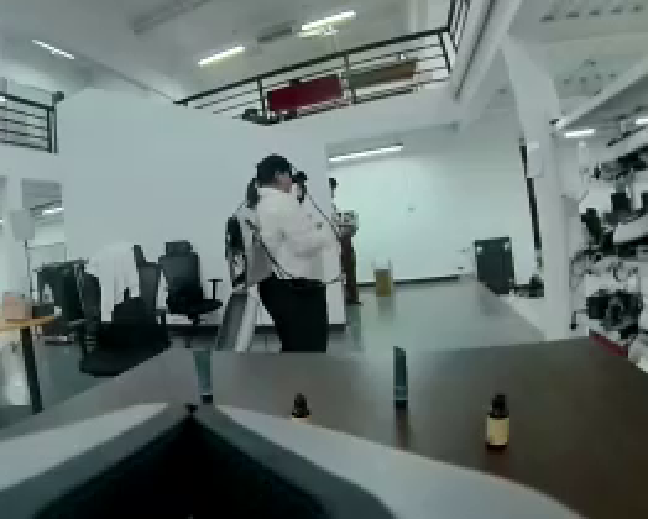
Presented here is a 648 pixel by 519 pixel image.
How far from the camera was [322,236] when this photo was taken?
1.85 m

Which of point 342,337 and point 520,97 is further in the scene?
point 342,337

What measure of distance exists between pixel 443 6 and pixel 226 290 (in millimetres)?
6431

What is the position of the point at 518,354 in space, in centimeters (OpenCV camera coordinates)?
(46.3, 22.2, 89.1)

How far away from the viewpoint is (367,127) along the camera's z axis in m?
5.17

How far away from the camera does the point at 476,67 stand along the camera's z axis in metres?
3.64

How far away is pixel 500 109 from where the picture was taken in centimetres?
534.1

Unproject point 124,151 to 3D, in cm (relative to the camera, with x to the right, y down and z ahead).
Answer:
(-250.2, -139.7, 418.3)

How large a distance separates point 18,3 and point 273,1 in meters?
4.87

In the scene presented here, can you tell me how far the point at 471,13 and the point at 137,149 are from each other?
12.928 ft

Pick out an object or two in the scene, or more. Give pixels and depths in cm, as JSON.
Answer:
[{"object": "amber bottle", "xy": [495, 426], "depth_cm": 51.5}]

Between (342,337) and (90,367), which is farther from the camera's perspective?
(342,337)

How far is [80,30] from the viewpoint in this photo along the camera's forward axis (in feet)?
16.14

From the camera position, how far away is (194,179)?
410.3 cm

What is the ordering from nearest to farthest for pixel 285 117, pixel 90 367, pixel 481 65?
pixel 90 367
pixel 481 65
pixel 285 117

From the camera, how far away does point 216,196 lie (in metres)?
4.09

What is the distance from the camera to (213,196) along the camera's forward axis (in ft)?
13.45

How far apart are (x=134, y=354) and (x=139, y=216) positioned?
267.0 cm
